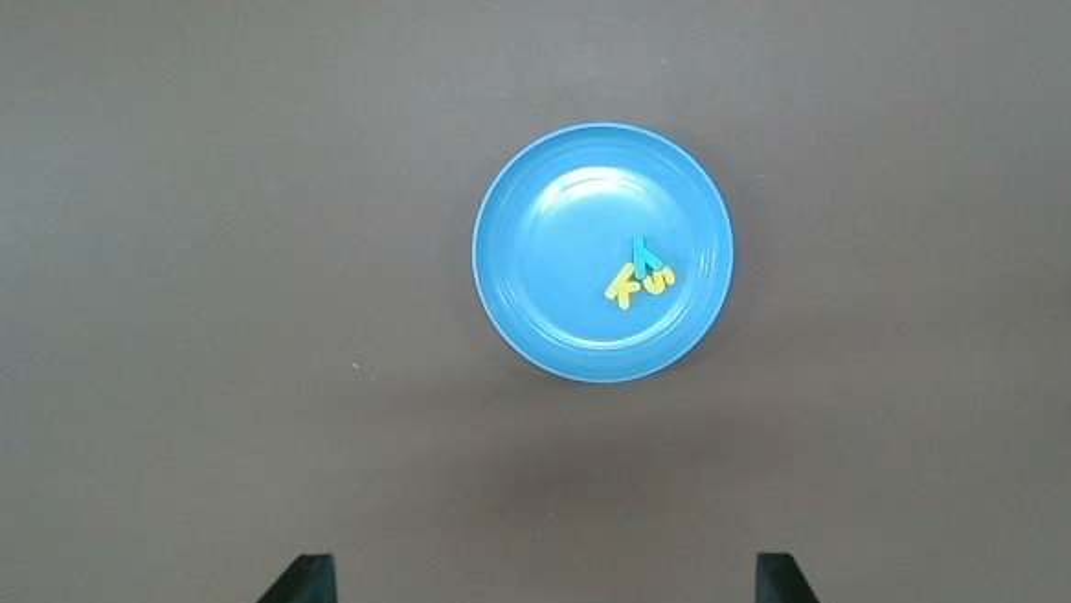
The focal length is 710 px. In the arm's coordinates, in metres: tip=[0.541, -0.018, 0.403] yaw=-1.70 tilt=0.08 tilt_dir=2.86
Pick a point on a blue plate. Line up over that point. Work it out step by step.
Blue plate: pixel (601, 232)
Going straight down, the gripper lands at: (586, 295)
Offset right in the picture ≈ 0.013 m
Offset up in the picture ≈ 0.050 m
Picture right, in the arm's axes = (cos(yaw), sin(yaw)) = (cos(-1.70), sin(-1.70)) = (-0.129, -0.992)
Picture up, in the arm's axes = (-sin(yaw), cos(yaw)) = (0.992, -0.129)
Move = offset right * picture right + offset up * picture up = 0.013 * (-0.129, -0.992) + 0.050 * (0.992, -0.129) = (0.048, -0.019) m
Goal = tip + move = (0.541, -0.018) + (0.048, -0.019) = (0.589, -0.037) m
Length of the move = sqrt(0.048^2 + (-0.019)^2) = 0.052 m
Already lined up (within 0.02 m)? 0.052 >= 0.02, so no
